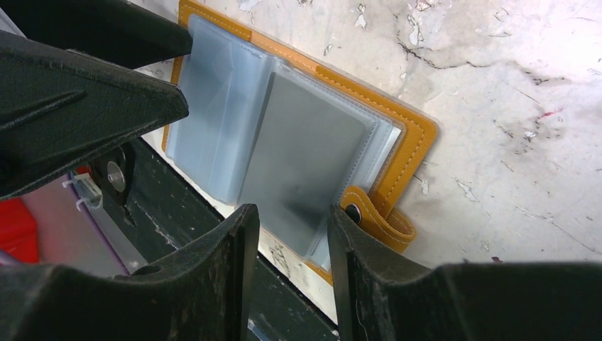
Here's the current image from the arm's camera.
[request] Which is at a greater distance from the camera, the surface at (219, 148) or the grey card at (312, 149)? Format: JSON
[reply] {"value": "surface at (219, 148)"}
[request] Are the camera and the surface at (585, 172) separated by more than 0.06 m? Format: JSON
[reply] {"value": true}
